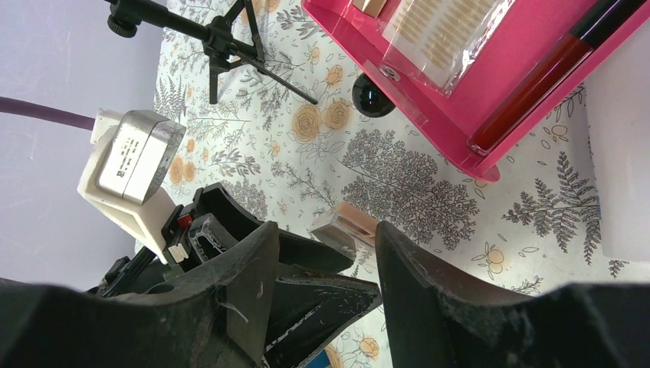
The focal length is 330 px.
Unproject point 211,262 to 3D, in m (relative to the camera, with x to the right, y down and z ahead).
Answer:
(-0.034, 0.022, 0.096)

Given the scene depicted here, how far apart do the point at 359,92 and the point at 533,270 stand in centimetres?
16.1

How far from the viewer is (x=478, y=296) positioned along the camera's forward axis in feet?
0.21

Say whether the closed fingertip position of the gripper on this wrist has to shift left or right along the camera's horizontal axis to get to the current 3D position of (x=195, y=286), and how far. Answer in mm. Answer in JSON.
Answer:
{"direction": "left", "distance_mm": 30}

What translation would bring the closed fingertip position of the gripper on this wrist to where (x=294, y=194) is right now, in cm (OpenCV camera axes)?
(-3.5, -1.1, 20.3)

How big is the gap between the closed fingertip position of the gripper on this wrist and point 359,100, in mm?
97

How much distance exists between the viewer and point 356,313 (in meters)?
0.20

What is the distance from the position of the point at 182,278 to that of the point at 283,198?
10.92 inches

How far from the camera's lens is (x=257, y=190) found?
1.281 feet

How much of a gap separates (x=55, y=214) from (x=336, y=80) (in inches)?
21.17

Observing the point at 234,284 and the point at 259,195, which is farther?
the point at 259,195

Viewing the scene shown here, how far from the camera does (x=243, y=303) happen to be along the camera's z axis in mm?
89

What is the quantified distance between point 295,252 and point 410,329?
164 mm

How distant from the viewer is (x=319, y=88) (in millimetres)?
333

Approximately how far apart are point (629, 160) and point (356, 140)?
0.628 ft

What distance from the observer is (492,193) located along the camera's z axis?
0.23 metres

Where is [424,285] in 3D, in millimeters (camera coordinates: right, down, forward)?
(22, 23, 77)

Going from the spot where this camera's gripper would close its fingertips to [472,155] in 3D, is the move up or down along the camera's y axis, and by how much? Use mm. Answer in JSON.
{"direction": "up", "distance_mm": 36}

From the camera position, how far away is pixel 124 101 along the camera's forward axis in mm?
579

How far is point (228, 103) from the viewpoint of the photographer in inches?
17.00

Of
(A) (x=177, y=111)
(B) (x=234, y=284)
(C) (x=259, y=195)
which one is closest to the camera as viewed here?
(B) (x=234, y=284)

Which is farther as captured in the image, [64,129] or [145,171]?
[64,129]

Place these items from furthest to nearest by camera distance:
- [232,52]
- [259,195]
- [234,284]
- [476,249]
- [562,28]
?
[259,195]
[232,52]
[476,249]
[562,28]
[234,284]

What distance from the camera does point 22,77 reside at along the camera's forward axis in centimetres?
47.8

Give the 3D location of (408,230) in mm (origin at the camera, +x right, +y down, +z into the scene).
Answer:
(65, 35, 269)

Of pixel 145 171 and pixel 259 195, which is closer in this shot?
pixel 145 171

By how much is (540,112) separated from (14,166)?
66.7cm
